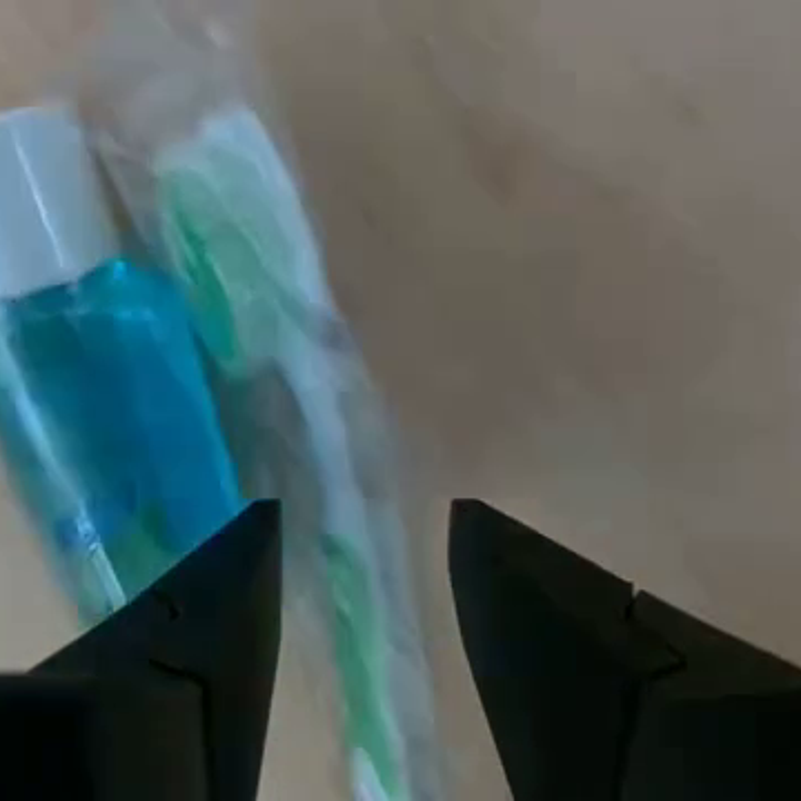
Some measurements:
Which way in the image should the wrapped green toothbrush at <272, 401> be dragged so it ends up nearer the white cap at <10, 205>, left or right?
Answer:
left
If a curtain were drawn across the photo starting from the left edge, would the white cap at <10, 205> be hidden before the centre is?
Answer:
yes
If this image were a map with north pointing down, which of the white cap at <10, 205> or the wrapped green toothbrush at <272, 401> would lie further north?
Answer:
the wrapped green toothbrush
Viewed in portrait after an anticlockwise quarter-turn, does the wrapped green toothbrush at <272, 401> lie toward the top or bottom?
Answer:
bottom
